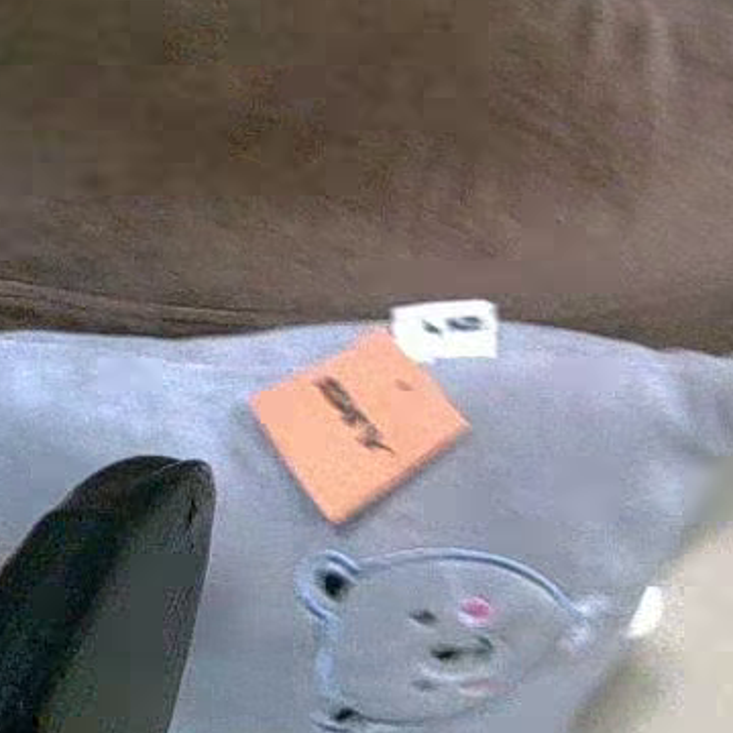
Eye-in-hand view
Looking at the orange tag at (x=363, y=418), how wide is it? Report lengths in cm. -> 4.7 cm wide.
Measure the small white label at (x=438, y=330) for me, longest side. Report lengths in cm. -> Approximately 3.2 cm.
